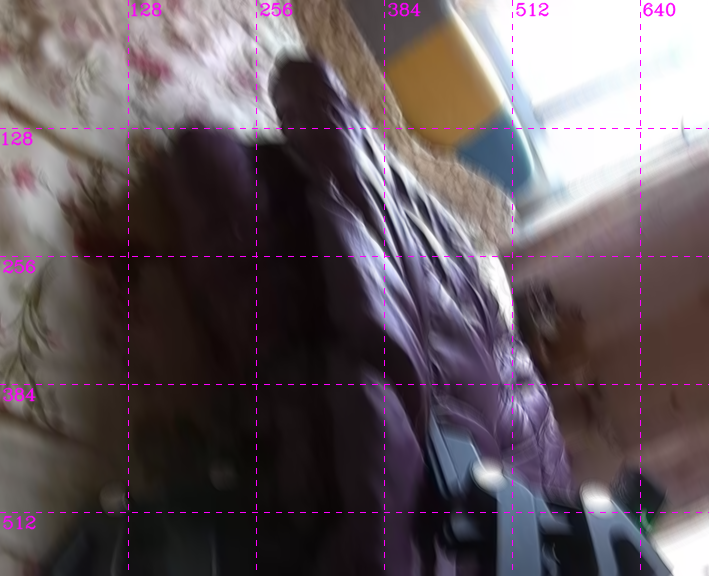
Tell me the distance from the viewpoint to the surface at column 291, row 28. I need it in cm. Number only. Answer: 60.1
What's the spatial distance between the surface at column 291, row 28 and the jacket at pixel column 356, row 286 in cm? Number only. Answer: 73.7
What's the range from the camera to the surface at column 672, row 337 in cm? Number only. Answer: 212.0
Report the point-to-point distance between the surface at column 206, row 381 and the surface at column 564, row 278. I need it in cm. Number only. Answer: 235.3
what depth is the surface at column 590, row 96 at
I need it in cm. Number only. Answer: 127.3
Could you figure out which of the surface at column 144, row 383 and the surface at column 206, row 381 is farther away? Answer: surface at column 206, row 381
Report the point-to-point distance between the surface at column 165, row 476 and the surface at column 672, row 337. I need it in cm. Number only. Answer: 329.8
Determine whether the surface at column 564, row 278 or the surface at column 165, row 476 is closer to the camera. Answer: surface at column 165, row 476
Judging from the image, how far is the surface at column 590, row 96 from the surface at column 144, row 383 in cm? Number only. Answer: 187.6
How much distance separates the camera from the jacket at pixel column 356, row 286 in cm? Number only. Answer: 9.4
